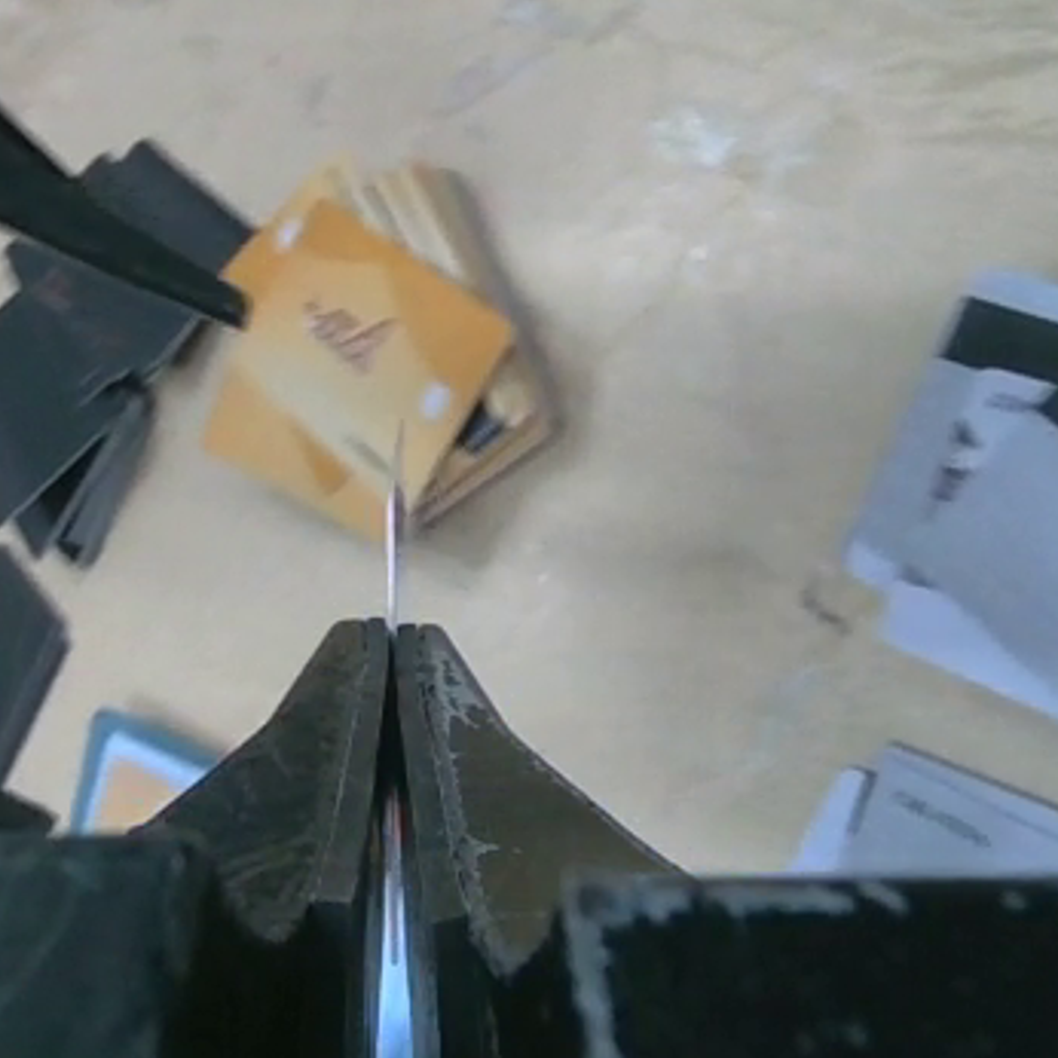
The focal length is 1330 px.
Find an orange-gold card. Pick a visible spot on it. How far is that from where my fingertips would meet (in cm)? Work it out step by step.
Where the fingertips would meet: at (395, 660), depth ≈ 14.8 cm
Orange-gold card: at (374, 344), depth ≈ 34.3 cm
Forward = object depth - fingertip depth = 34.3 - 14.8 = 19.5 cm
Right of the fingertips ≈ -0.8 cm
Down from the fingertips ≈ -4.7 cm
Total distance = √(forward² + right² + down²) = √(19.5² + (-0.8)² + (-4.7)²) = 20.1 cm
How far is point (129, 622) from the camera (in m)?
0.417
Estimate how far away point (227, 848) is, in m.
0.080
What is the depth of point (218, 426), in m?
0.377
